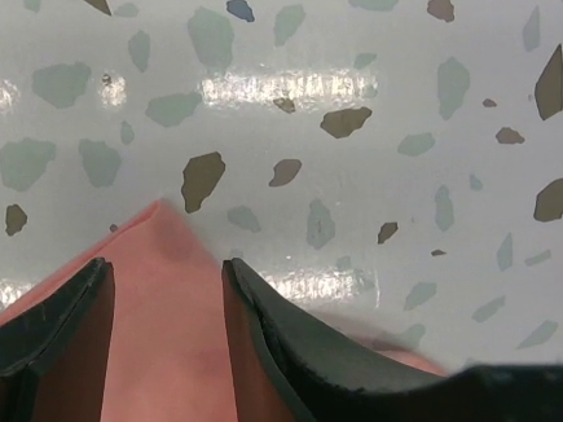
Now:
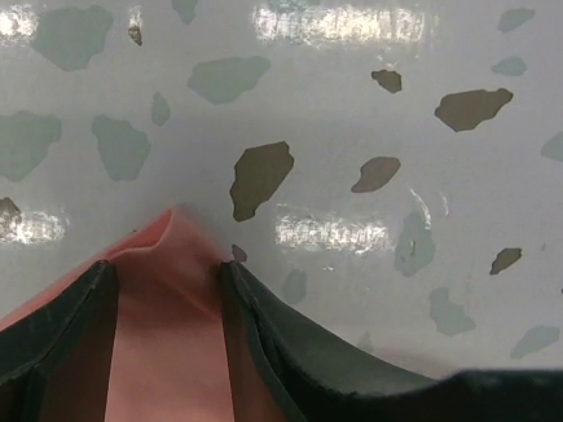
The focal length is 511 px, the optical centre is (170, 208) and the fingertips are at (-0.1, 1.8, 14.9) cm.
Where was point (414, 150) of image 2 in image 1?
[310, 153]
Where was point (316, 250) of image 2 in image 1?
[248, 232]
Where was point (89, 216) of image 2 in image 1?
[80, 216]
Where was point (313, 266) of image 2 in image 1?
[248, 245]
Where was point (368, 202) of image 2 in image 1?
[281, 193]
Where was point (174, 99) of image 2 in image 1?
[136, 124]
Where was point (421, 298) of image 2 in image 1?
[330, 265]
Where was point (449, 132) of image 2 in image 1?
[332, 139]
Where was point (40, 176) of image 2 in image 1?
[41, 186]
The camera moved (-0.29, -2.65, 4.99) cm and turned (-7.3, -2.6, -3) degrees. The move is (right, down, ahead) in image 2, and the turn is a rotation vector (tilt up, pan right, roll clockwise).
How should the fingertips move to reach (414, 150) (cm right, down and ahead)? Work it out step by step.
Same point in image 1: (310, 153)
Lens distortion: small
Corrected for the turn = (310, 153) rotated by (7.3, 2.6, 3) degrees = (343, 93)
Disparity in x = 343 − 414 = -71 px
Pixels from centre = 343 − 170 = 173 px
Depth = (focal length × move right − pixels from centre × move ahead) ÷ disparity = (511 × (-0.29) − 173 × 4.99) ÷ (-71) = (-148.19 − 863.27) ÷ (-71) = -1011.46 ÷ (-71) = 14.2 cm
Right of the camera = (x − centre x) × depth ÷ focal length = (414 − 170) × 14.2 ÷ 511 = 6.8 cm
Down from the camera = (y − centre y) × depth ÷ focal length = (150 − 208) × 14.2 ÷ 511 = -1.6 cm
From the fingertips = (right, down, depth) − fingertips = (6.8, -1.6, 14.2) − (-0.1, 1.8, 14.9) = (6.9, -3.4, -0.7) cm
Between the fingers? no
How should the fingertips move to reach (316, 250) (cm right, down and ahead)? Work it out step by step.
Same point in image 1: (248, 232)
Lens distortion: small
Corrected for the turn = (248, 232) rotated by (7.3, 2.6, 3) degrees = (272, 171)
Disparity in y = 171 − 250 = -79 px
Pixels from centre = 171 − 208 = -37 px
Depth = (focal length × move down − pixels from centre × move ahead) ÷ disparity = (511 × (-2.65) − (-37) × 4.99) ÷ (-79) = (-1354.15 − (-184.63)) ÷ (-79) = -1169.52 ÷ (-79) = 14.8 cm
Right of the camera = (x − centre x) × depth ÷ focal length = (316 − 170) × 14.8 ÷ 511 = 4.2 cm
Down from the camera = (y − centre y) × depth ÷ focal length = (250 − 208) × 14.8 ÷ 511 = 1.2 cm
From the fingertips = (right, down, depth) − fingertips = (4.2, 1.2, 14.8) − (-0.1, 1.8, 14.9) = (4.3, -0.6, -0.1) cm
Between the fingers? maybe
